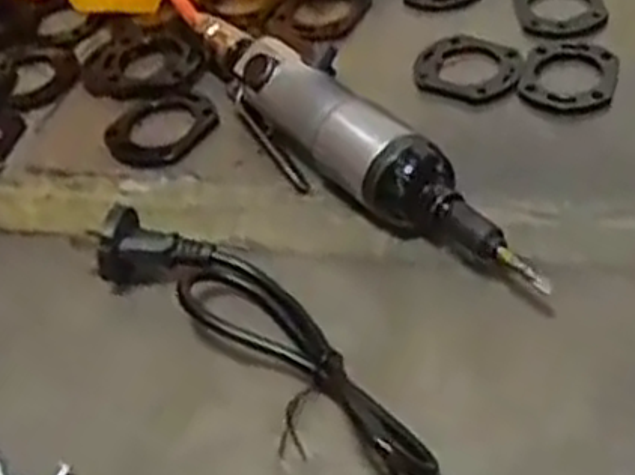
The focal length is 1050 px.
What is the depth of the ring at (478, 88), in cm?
56.2
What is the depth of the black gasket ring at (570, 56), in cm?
55.0
